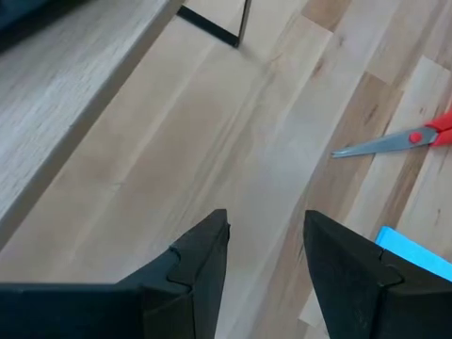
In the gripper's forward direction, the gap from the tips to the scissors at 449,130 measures 18.5 cm.
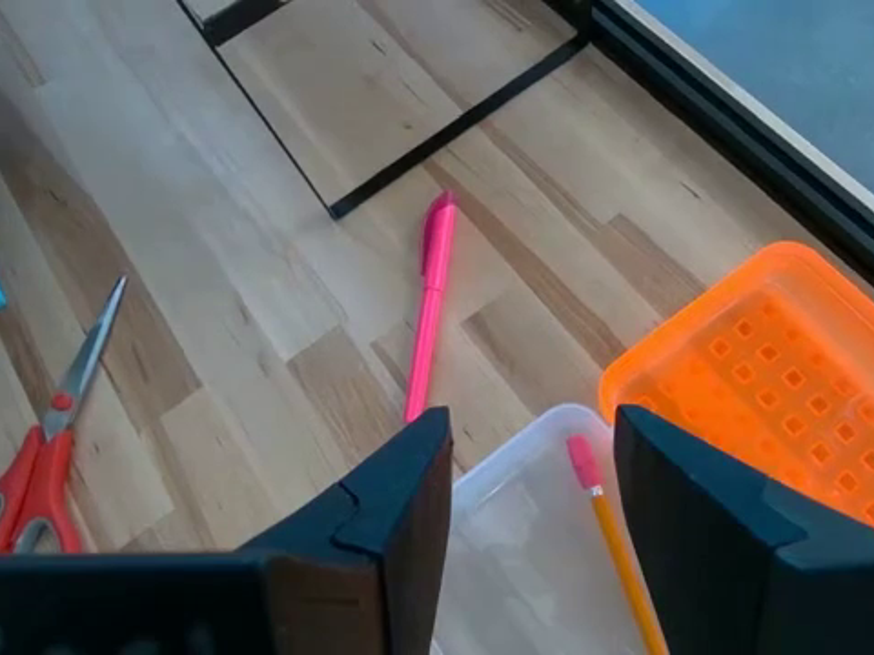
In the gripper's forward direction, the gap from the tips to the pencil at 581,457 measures 15.8 cm.
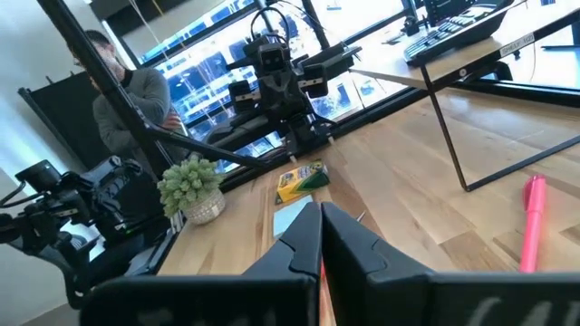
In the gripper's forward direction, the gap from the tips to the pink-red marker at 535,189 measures 18.2 cm.
